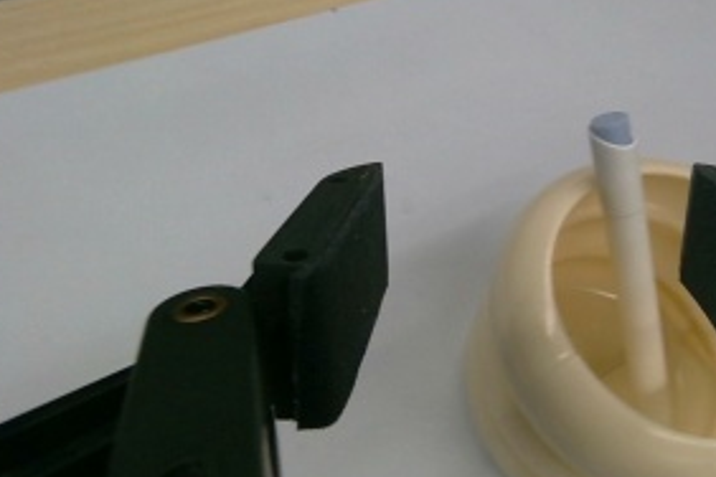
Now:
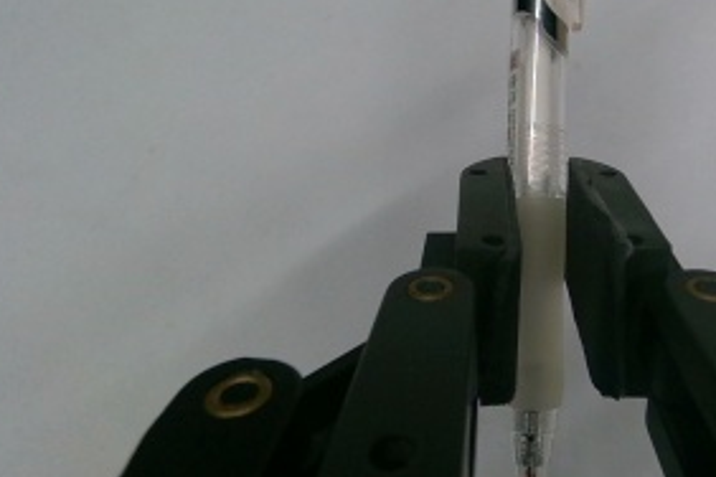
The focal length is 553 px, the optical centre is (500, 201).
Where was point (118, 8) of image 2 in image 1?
out of view
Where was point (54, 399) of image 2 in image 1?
out of view
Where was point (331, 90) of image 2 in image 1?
out of view
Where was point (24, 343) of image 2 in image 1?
out of view
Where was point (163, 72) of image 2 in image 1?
out of view
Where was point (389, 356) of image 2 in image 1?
on the gripper
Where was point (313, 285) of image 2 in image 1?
out of view
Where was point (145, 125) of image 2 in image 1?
out of view
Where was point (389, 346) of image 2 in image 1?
on the gripper
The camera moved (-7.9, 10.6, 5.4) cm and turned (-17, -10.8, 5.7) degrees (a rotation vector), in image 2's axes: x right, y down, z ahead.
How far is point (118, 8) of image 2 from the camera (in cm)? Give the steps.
Same point in image 1: out of view, so can't triangulate
Depth ≈ 18.7 cm
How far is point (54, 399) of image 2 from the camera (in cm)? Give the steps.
Same point in image 1: out of view, so can't triangulate
Depth ≈ 15.2 cm
